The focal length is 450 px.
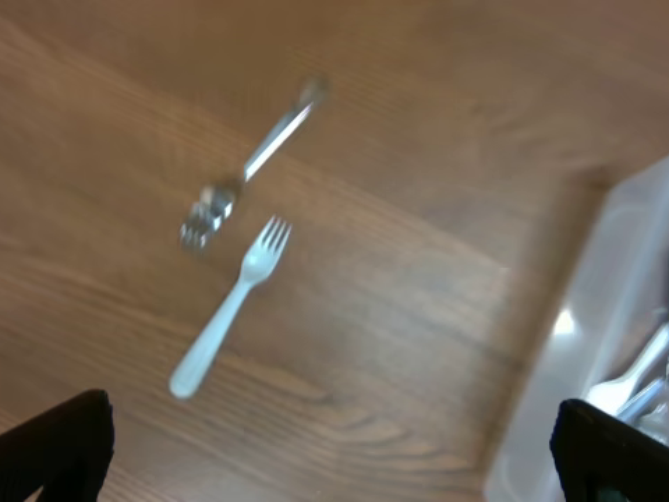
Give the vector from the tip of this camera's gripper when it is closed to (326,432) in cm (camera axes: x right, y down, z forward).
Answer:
(-0.5, 11.1, 26.4)

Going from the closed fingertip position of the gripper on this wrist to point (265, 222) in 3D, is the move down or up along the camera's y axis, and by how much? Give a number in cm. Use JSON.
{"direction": "up", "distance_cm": 5.8}

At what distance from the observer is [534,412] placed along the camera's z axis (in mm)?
369

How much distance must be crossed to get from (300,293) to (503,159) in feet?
0.701

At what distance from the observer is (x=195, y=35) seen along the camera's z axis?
403 mm

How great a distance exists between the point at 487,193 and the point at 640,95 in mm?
178

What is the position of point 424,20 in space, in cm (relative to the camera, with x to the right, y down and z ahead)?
(8.3, -21.3, 41.6)

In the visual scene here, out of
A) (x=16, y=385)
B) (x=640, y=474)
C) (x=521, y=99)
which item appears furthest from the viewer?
(x=521, y=99)

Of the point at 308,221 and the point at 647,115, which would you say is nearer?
the point at 308,221

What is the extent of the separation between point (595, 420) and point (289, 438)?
312mm

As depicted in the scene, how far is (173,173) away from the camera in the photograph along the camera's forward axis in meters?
0.384

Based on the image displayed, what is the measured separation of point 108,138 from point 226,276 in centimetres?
15.8

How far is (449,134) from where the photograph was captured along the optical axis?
1.314ft

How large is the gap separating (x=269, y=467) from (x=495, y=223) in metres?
0.274

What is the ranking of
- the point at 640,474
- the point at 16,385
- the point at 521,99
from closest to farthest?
1. the point at 640,474
2. the point at 16,385
3. the point at 521,99

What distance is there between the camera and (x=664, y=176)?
306 mm

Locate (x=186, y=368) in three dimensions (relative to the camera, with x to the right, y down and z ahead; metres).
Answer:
(-0.118, 0.094, 0.360)

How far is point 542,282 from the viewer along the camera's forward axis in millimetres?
385

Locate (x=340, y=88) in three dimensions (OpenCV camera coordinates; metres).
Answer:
(0.006, -0.144, 0.402)

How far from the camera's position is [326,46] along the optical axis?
1.335ft

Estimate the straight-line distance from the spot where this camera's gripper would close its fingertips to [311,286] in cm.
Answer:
28.1

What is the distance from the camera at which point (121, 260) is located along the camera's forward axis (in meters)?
0.371

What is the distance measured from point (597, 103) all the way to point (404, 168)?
19.1cm

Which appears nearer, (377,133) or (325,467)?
(325,467)

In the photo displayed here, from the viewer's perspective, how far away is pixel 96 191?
37.8 centimetres

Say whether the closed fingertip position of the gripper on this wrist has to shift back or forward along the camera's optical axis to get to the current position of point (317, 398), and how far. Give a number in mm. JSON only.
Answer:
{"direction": "forward", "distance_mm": 268}

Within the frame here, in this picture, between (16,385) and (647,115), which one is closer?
(16,385)
